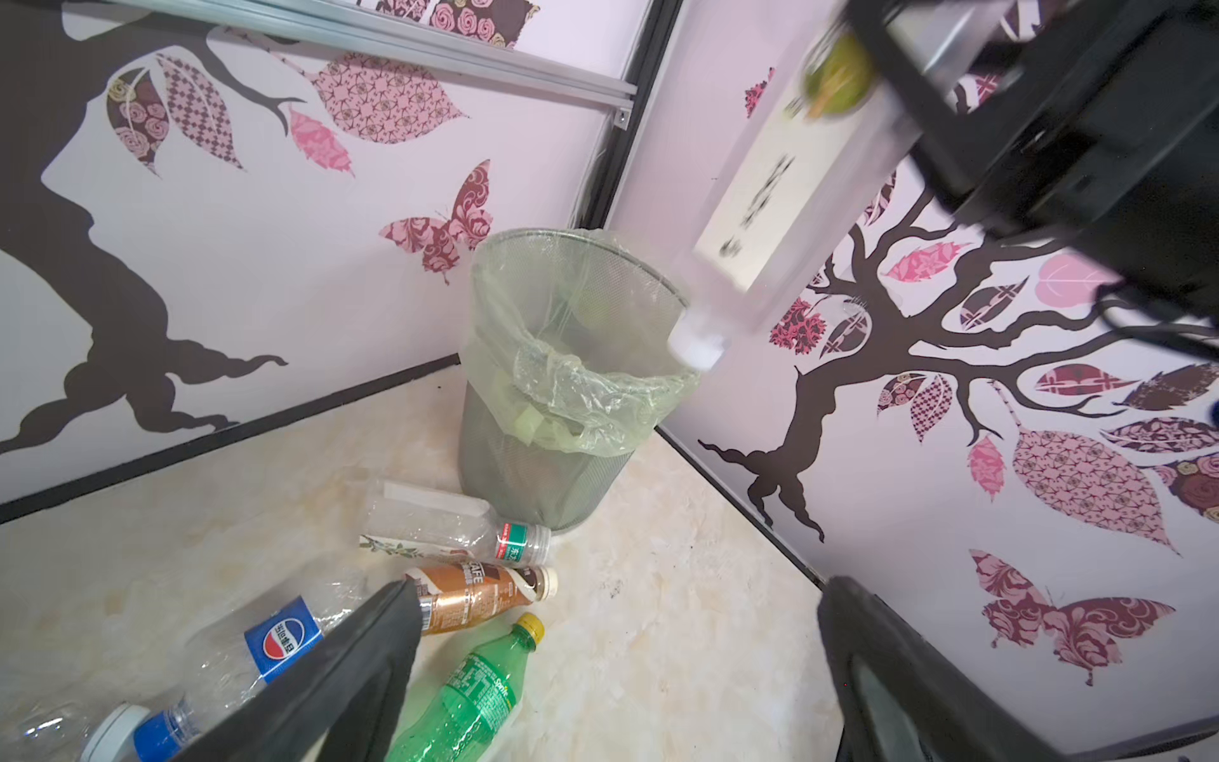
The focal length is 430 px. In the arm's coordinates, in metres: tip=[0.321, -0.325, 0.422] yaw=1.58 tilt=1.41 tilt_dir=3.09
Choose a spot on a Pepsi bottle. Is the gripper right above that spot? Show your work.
Pepsi bottle: pixel (283, 643)
Spot straight below the gripper: below the picture
Gap right in the picture ≈ -0.156 m
Gap up in the picture ≈ 0.107 m
Picture right, in the arm's axes = (cos(yaw), sin(yaw)) = (cos(1.58), sin(1.58)) = (-0.009, 1.000)
Picture up, in the arm's axes = (-sin(yaw), cos(yaw)) = (-1.000, -0.009)
Move = gap right × picture right + gap up × picture up = -0.156 × (-0.009, 1.000) + 0.107 × (-1.000, -0.009) = (-0.106, -0.157) m
Target = tip + move = (0.321, -0.325) + (-0.106, -0.157) = (0.215, -0.482) m
Distance to move = √((-0.106)² + (-0.157)²) = 0.189 m
Lined up (within 0.02 m)? 0.189 ≥ 0.02, so no
